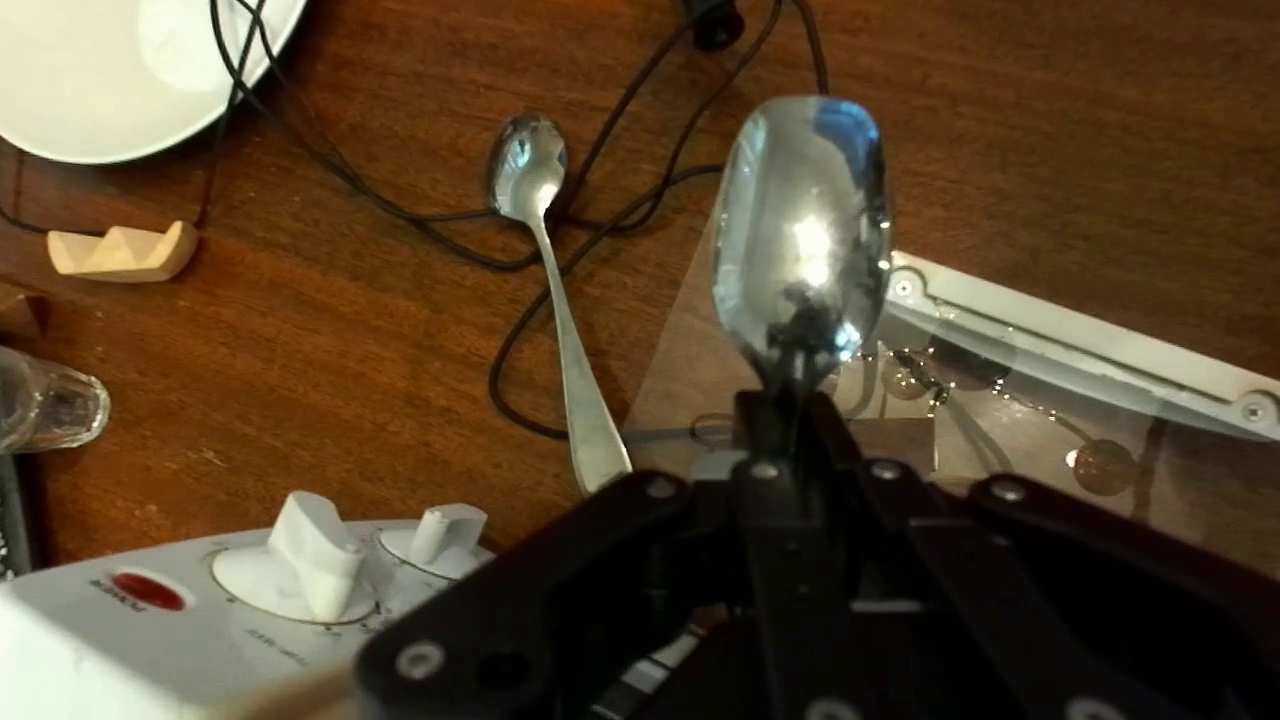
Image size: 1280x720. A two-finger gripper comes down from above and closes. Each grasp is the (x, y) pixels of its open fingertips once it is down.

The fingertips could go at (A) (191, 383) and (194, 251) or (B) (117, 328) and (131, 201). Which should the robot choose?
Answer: B

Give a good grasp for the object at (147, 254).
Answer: [[135, 303], [143, 219]]

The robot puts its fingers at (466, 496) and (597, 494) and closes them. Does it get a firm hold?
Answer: No

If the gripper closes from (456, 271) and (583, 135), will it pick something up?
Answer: Yes

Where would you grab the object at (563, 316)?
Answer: [[464, 285], [587, 272]]

